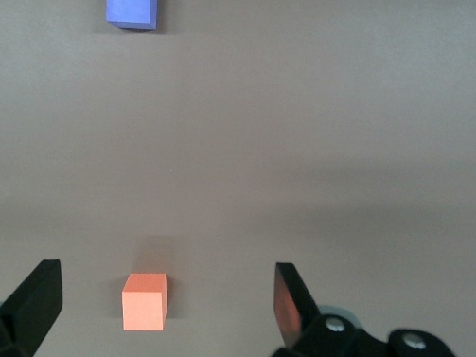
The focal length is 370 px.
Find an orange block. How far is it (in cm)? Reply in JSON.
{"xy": [145, 300], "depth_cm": 54.5}
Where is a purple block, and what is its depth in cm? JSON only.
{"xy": [131, 2], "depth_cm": 48.7}
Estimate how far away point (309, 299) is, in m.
0.12
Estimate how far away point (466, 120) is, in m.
0.55
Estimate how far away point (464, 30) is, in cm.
53.4
